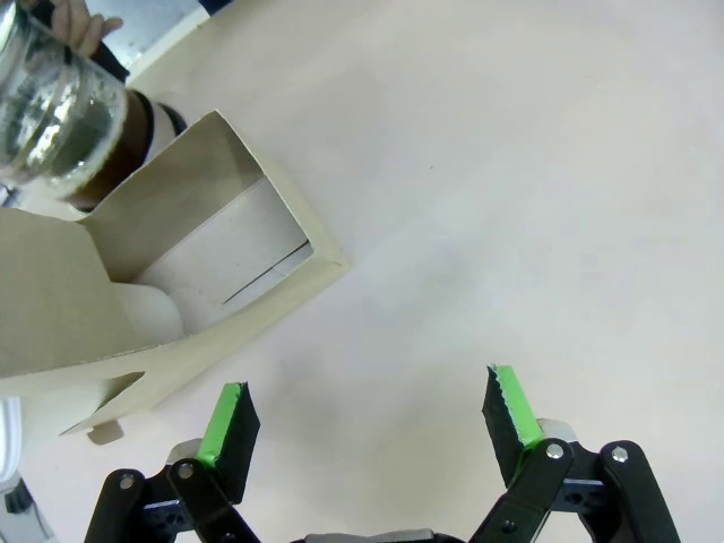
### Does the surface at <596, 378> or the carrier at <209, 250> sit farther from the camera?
The carrier at <209, 250>.

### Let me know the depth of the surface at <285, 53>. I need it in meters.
About 0.269 meters.

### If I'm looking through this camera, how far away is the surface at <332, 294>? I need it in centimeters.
About 24.6 centimeters.

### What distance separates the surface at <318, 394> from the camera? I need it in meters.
About 0.241 meters.

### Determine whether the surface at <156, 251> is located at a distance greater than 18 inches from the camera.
No.

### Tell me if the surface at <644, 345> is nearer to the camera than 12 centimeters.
No.

